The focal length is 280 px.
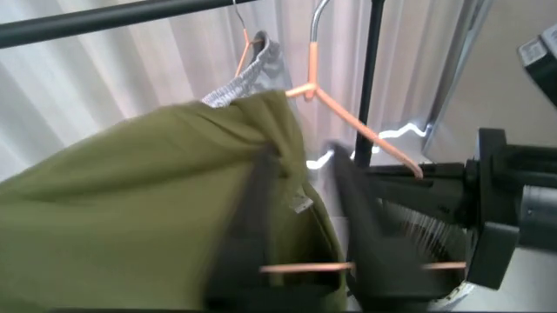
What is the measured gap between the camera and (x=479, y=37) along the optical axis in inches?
53.17

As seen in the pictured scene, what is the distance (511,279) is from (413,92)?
106.4cm

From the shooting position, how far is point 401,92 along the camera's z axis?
5.442 ft

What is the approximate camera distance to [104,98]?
1.05 meters

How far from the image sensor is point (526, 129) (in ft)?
4.18

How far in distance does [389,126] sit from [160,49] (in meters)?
1.42

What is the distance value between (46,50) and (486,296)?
1817mm

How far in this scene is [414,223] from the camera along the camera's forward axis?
3.623 ft

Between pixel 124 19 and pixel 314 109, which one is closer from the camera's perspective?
pixel 124 19

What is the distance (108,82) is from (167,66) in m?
0.22

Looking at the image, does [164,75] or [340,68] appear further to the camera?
[340,68]

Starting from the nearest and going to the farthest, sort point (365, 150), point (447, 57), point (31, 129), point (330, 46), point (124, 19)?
point (124, 19), point (365, 150), point (31, 129), point (330, 46), point (447, 57)

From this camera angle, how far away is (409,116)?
6.025 ft

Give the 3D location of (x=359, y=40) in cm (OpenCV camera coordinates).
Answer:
(39.2, -55.2, 130.9)

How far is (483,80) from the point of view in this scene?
4.565ft

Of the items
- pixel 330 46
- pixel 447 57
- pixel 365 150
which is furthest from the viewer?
pixel 447 57

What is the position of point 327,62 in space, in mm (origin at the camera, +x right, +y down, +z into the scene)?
(243, -453, 1322)

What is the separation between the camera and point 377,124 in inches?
69.50

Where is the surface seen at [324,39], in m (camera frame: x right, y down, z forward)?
(0.211, -0.523, 1.231)

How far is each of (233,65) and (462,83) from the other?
122.2 cm

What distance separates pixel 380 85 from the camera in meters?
1.55

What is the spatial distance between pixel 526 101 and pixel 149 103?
5.357ft

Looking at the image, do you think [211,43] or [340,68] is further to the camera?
[340,68]
